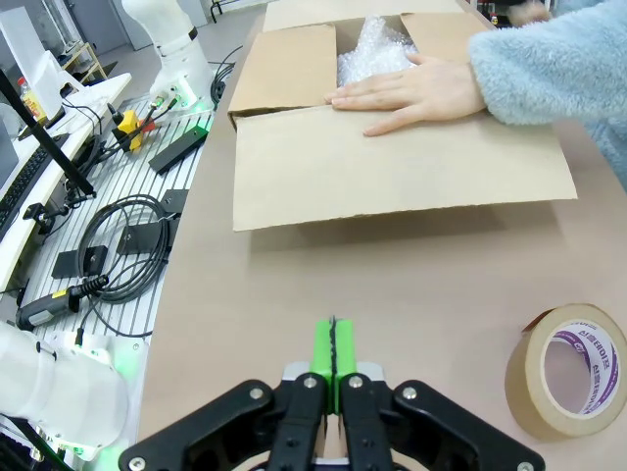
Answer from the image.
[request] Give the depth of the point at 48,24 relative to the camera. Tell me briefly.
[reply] Roughly 222.1cm.
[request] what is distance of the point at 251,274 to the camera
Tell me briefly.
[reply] It's roughly 36.3cm from the lens.
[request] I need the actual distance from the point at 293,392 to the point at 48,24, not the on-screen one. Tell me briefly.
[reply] Roughly 404.2cm in a straight line.
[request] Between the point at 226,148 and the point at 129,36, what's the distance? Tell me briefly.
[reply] I'd say 444.8cm.
